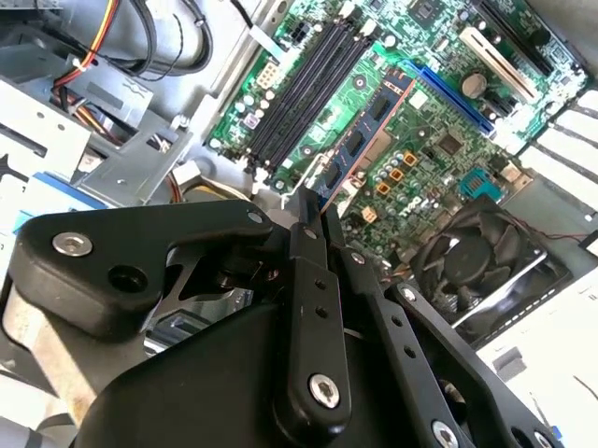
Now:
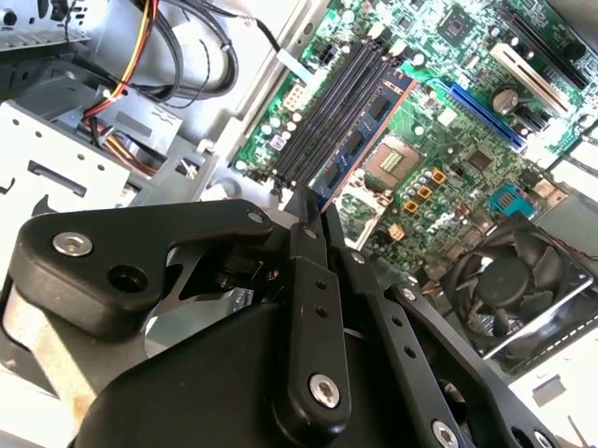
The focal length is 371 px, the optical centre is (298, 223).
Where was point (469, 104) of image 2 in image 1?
[439, 87]
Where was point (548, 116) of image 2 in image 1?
[516, 101]
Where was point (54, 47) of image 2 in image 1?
[21, 11]
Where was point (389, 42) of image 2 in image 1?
[360, 22]
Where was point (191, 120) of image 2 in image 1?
[166, 97]
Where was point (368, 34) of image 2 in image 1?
[339, 13]
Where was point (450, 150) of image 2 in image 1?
[422, 133]
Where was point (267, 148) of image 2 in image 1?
[241, 127]
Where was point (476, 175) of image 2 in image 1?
[447, 159]
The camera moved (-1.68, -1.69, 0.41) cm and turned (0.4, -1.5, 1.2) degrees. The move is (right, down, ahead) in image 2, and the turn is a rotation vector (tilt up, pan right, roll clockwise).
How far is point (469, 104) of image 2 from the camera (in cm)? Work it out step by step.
In image 1: (439, 87)
Lens distortion: small
With the camera's turn undone = (439, 87) rotated by (-0.4, 1.5, -1.2) degrees = (447, 86)
Parallax in x = 447 - 469 = -22 px
Pixels from centre = 447 - 298 = 149 px
Depth = (focal length * move right - pixels from centre * move ahead) / parallax = (371 * (-1.68) - 149 * 0.41) / (-22) = (-623.28 - 61.09) / (-22) = -684.37 / (-22) = 31.1 cm
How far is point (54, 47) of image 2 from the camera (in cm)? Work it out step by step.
In image 1: (21, 11)
Lens distortion: small
With the camera's turn undone = (21, 11) rotated by (-0.4, 1.5, -1.2) degrees = (33, 24)
Parallax in y = 24 - 47 = -23 px
Pixels from centre = 24 - 223 = -199 px
Depth = (focal length * move down - pixels from centre * move ahead) / parallax = (371 * (-1.69) - (-199) * 0.41) / (-23) = (-626.99 - (-81.59)) / (-23) = -545.4 / (-23) = 23.7 cm
